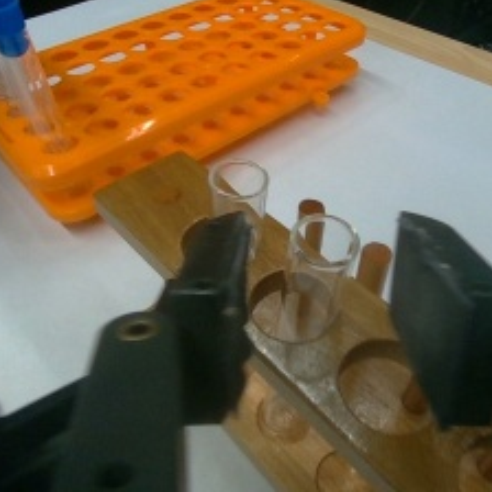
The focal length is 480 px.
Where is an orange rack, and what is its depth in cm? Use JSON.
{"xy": [172, 82], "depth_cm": 27.7}
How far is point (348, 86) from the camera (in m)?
0.365
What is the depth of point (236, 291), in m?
0.075
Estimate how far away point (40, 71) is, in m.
0.204
